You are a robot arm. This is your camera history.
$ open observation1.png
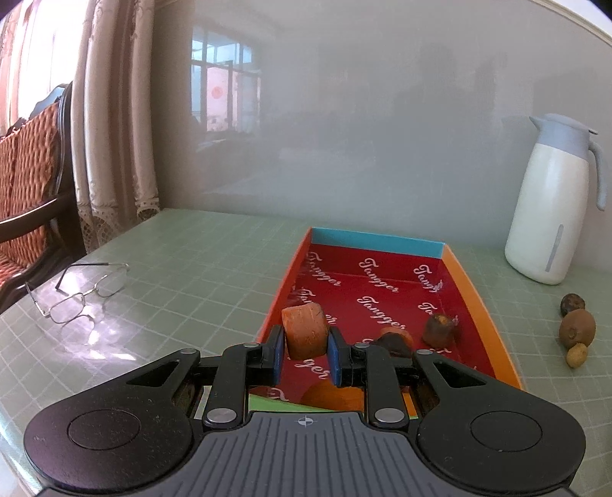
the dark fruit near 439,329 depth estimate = 0.230 meters
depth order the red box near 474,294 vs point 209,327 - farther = point 209,327
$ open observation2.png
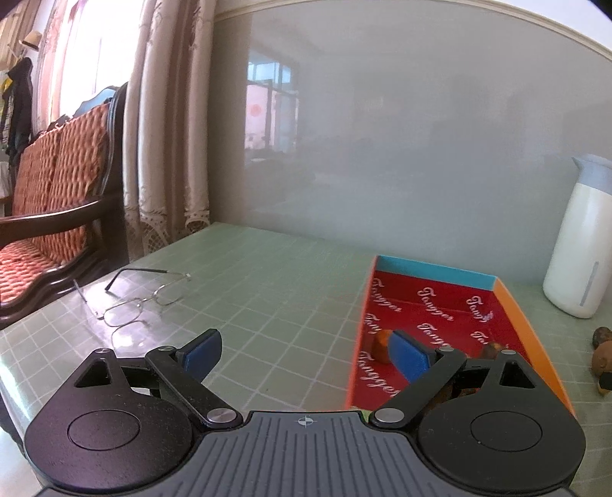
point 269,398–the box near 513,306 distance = 0.263 meters
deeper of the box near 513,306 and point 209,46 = point 209,46
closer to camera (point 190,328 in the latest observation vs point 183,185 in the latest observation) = point 190,328 in the latest observation
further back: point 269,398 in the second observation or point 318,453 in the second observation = point 269,398 in the second observation
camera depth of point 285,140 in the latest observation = 0.543 meters
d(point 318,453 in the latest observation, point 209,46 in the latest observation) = 0.707 meters
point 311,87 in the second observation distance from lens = 0.484 meters
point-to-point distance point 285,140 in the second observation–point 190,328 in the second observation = 0.426 meters
